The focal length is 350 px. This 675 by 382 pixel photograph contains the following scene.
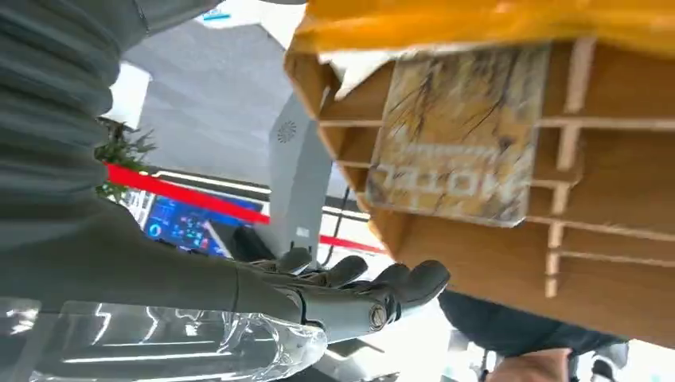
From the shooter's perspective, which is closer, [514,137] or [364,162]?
[514,137]

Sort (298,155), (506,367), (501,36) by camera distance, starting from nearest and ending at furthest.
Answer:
(501,36) → (506,367) → (298,155)

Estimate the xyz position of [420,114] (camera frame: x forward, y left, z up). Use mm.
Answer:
(125, -30, 28)

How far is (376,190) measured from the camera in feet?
0.411

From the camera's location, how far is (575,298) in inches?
7.18

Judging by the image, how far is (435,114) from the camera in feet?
0.398

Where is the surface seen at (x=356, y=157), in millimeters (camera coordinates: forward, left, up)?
(166, -9, 17)

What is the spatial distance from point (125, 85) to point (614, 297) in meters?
2.970

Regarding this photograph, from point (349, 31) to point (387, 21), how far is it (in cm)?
1.5

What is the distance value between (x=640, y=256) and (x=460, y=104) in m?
0.093

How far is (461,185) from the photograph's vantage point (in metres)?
0.110

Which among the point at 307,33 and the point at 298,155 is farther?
the point at 298,155

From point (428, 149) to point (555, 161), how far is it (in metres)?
0.044

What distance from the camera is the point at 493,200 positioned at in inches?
4.07

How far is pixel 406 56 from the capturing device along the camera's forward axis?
0.135m

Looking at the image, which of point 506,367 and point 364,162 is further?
point 506,367

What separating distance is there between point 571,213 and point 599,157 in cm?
2.5

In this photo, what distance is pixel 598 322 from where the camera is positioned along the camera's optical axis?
174 millimetres

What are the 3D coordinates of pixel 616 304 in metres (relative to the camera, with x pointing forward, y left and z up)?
(0.173, -0.141, -0.056)

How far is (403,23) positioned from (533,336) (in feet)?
2.609

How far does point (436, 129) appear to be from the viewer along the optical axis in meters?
0.120

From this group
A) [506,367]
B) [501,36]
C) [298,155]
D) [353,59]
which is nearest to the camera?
[501,36]

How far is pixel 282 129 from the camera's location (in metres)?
1.377
